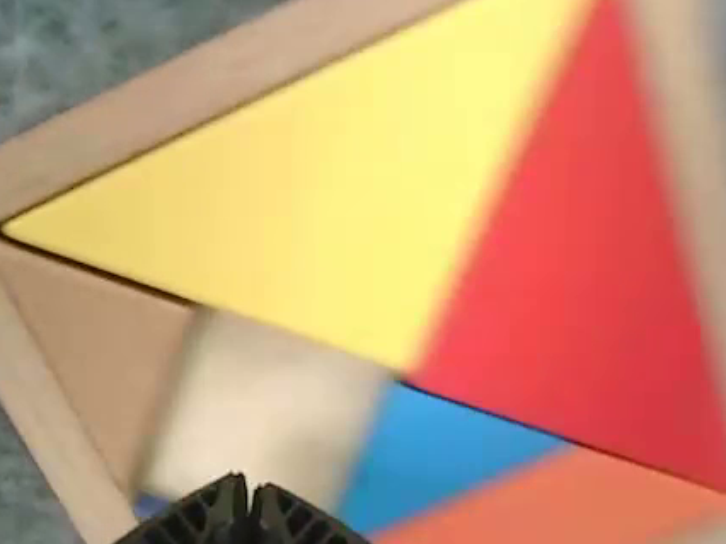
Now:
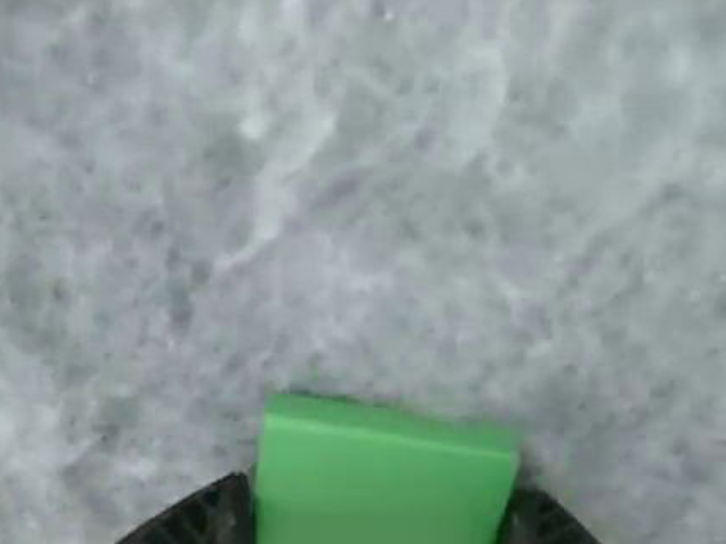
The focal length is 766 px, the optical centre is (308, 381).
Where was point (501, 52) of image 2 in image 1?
out of view
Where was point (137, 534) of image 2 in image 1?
on the gripper
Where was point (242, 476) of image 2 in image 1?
on the gripper
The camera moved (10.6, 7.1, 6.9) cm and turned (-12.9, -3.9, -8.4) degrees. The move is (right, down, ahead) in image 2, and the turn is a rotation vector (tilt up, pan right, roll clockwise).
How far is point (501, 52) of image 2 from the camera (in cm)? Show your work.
Match in image 1: out of view, so can't triangulate
Depth: about 8.9 cm
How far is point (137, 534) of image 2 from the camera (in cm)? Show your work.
Match in image 1: it moves with the camera, so can't triangulate
Depth: about 10.5 cm
